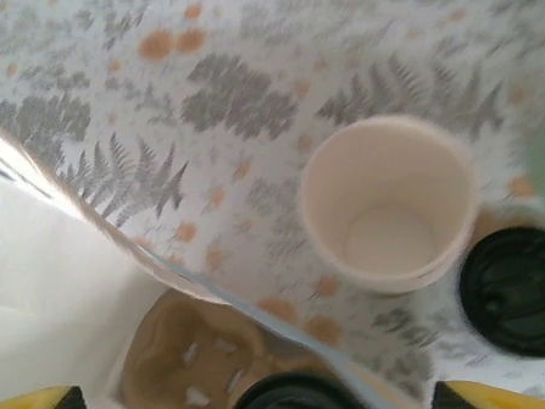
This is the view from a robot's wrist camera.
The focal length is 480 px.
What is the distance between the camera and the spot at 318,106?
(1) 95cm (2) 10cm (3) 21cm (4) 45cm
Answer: 4
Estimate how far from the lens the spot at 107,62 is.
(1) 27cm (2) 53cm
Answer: 2
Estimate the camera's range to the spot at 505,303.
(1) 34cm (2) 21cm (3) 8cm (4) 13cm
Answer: 1
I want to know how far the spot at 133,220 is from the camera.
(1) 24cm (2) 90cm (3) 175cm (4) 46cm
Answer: 4
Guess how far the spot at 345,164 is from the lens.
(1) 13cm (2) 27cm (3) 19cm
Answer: 2
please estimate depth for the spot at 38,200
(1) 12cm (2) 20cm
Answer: 2
